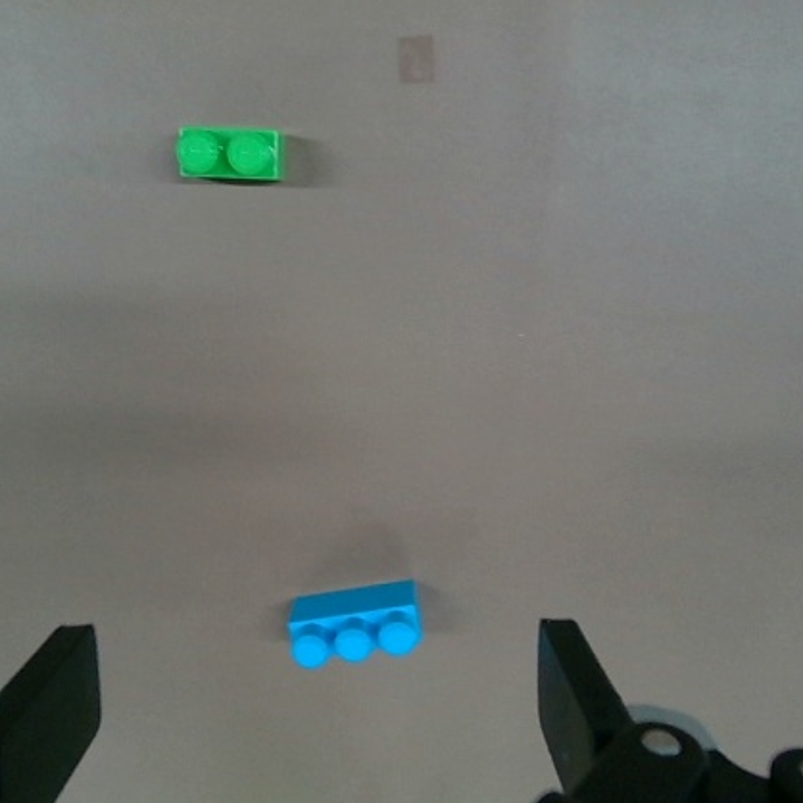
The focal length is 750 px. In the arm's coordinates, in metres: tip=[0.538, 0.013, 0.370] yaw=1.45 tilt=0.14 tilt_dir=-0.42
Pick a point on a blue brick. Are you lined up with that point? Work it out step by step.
Blue brick: pixel (348, 623)
Spot straight below the gripper: (376, 323)
Error right in the image ≈ -0.022 m
Error up in the image ≈ -0.215 m
Image right, in the arm's axes = (cos(yaw), sin(yaw)) = (cos(1.45), sin(1.45)) = (0.121, 0.993)
Image up, in the arm's axes = (-sin(yaw), cos(yaw)) = (-0.993, 0.121)
Move = error right × image right + error up × image up = -0.022 × (0.121, 0.993) + (-0.215) × (-0.993, 0.121) = (0.211, -0.048) m
Goal = tip + move = (0.538, 0.013) + (0.211, -0.048) = (0.749, -0.035) m
Length of the move = √(0.211² + (-0.048)²) = 0.216 m
Lined up (within 0.02 m)? 0.216 ≥ 0.02, so no
